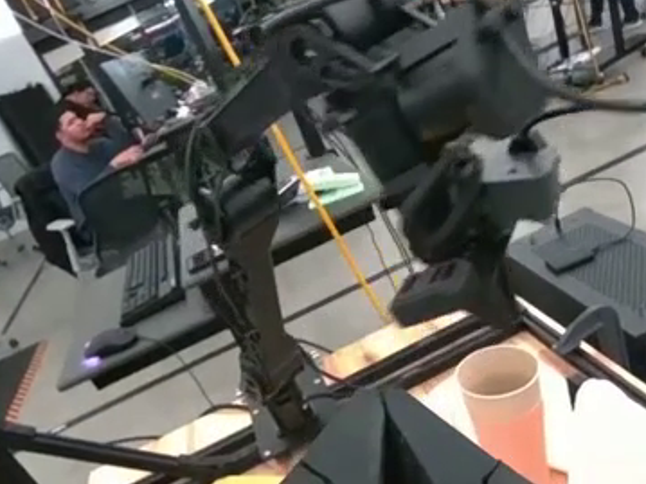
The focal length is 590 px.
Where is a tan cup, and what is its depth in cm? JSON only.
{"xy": [499, 371], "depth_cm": 60.8}
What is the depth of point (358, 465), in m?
0.075
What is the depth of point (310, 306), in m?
3.071
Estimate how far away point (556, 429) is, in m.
0.669
